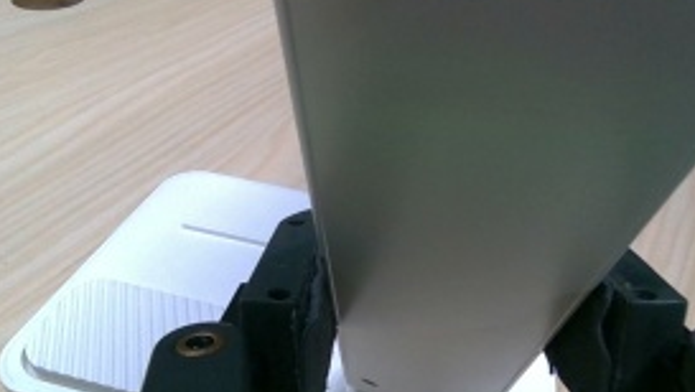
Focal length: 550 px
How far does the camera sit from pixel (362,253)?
About 7.7 cm from the camera.
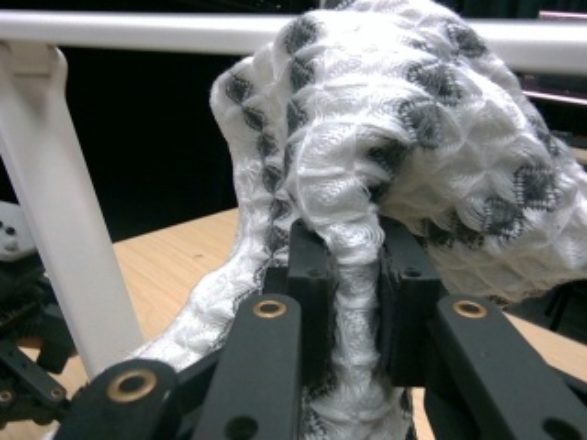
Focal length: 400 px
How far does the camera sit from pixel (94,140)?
About 126.3 cm from the camera.
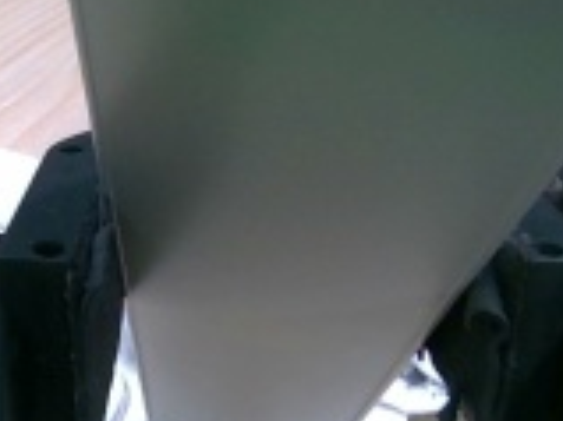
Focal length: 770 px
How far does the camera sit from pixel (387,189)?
About 6.9 cm from the camera.
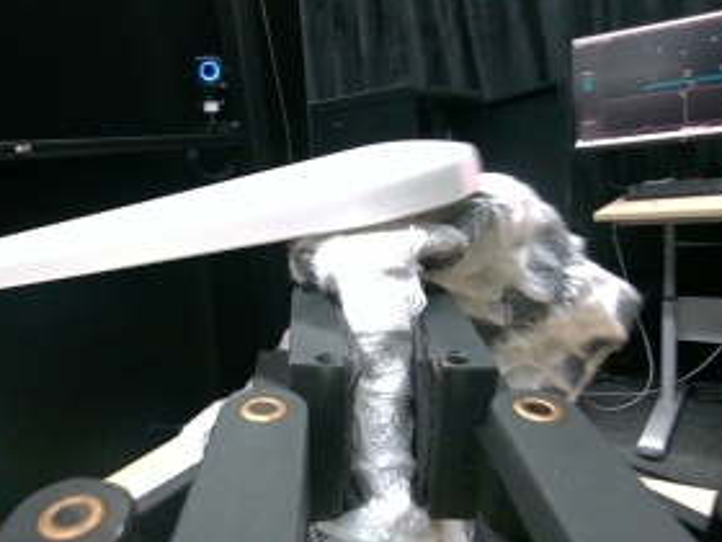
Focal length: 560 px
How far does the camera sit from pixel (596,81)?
About 182.3 cm from the camera.
